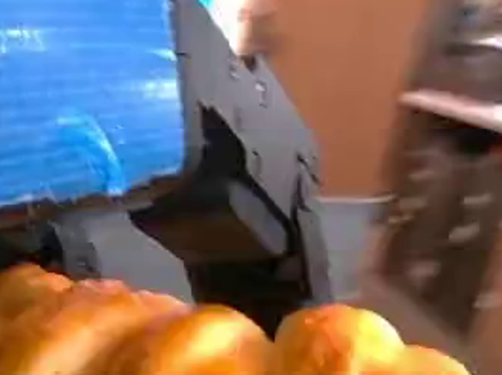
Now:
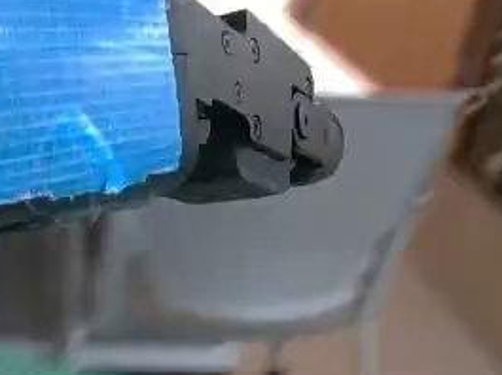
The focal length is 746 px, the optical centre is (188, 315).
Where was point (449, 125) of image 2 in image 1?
[366, 226]
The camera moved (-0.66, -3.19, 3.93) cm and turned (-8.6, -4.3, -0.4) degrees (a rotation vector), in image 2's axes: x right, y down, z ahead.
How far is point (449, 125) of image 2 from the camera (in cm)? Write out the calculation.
In image 1: (366, 226)
Lens distortion: small
With the camera's turn undone = (366, 226) rotated by (8.6, 4.3, 0.4) degrees = (434, 108)
Disparity in y = 108 − 125 = -17 px
Pixels from centre = 108 − 315 = -207 px
Depth = (focal length × move down − pixels from centre × move ahead) / disparity = (746 × (-3.19) − (-207) × 3.93) / (-17) = (-2379.74 − (-813.51)) / (-17) = -1566.23 / (-17) = 92.1 cm
